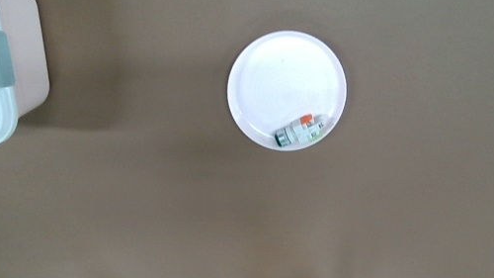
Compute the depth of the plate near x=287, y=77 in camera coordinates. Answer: Maybe 598 millimeters.
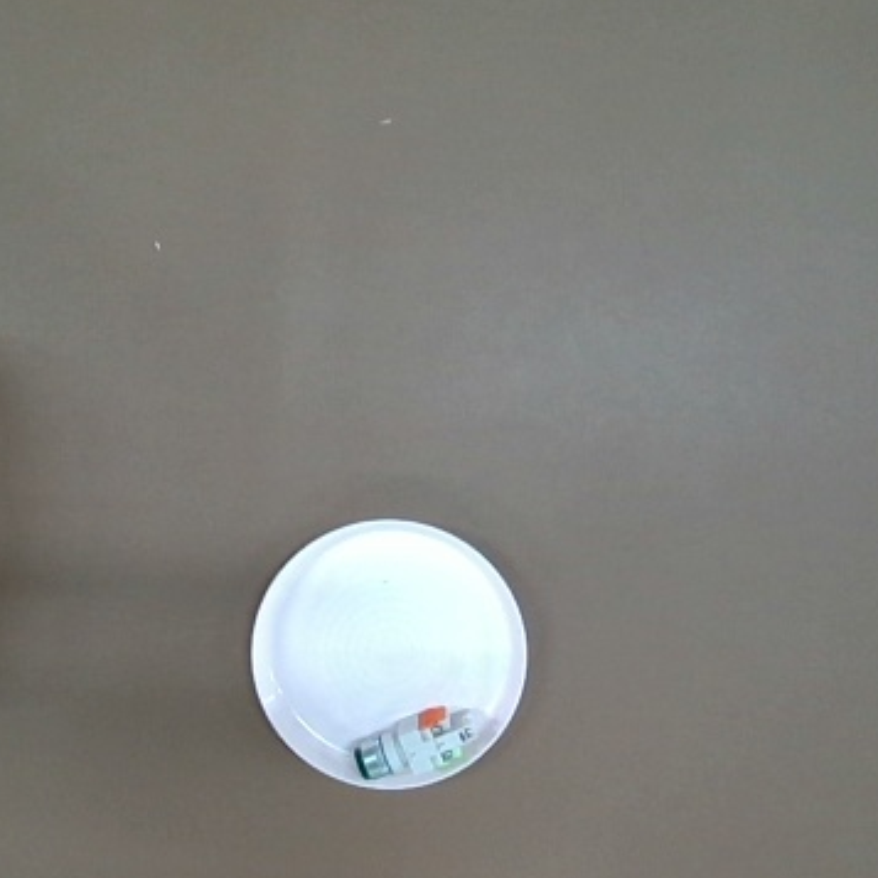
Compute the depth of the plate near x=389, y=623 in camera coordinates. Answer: Maybe 651 millimeters.
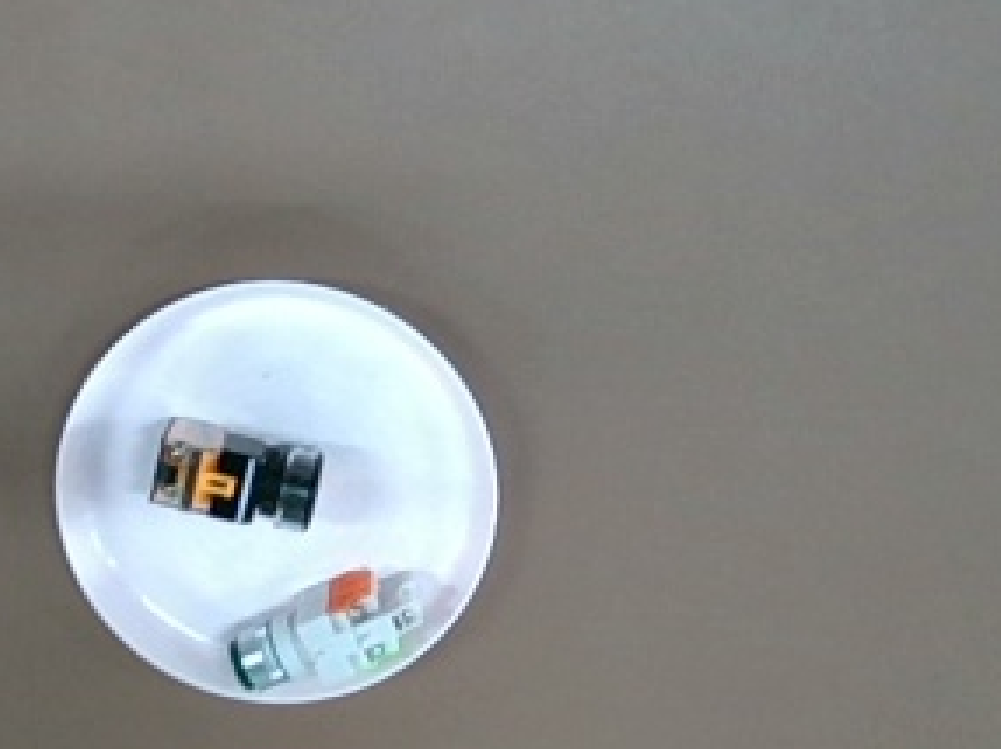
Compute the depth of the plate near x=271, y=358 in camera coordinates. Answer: Maybe 568 millimeters.
